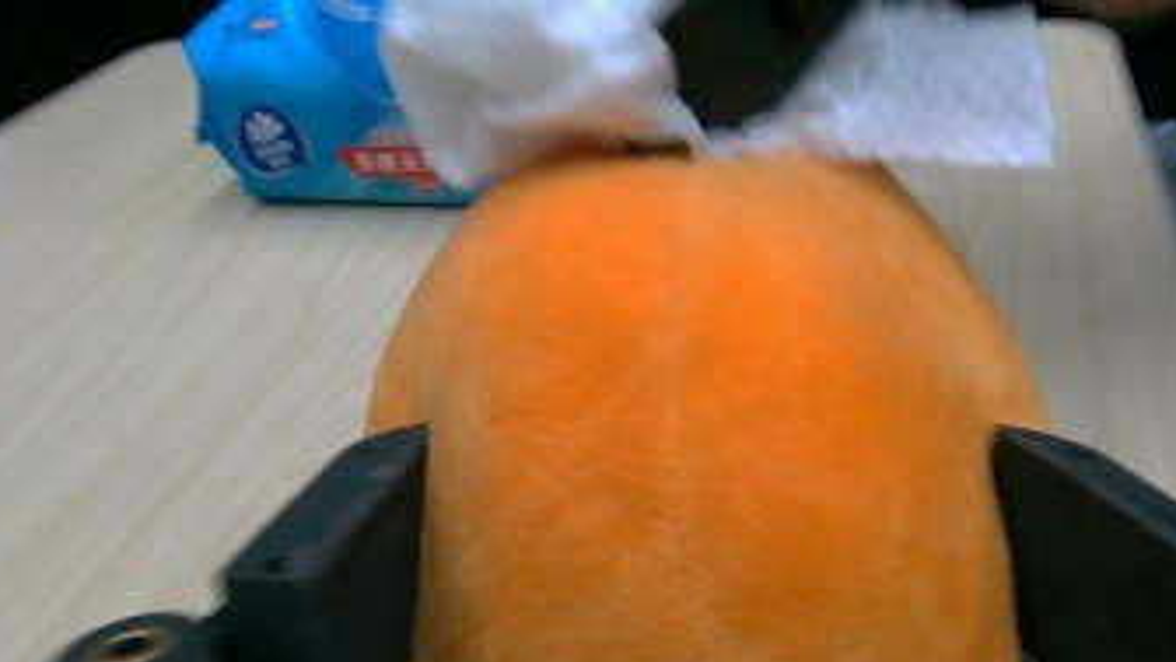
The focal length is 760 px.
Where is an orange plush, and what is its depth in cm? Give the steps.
Pixel: (701, 362)
Edges: (428, 497), (995, 497)
Size in pixels = 995 - 428 = 567 px
Real size: about 6.2 cm
Distance from the camera = focal length * real size / size in pixels = 760 * 6.2 / 567 = 8.3 cm
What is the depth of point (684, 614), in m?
0.07
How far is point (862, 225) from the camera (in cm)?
9.3
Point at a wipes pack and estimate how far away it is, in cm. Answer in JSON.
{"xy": [306, 131], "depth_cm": 30.0}
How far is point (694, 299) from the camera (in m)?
0.08
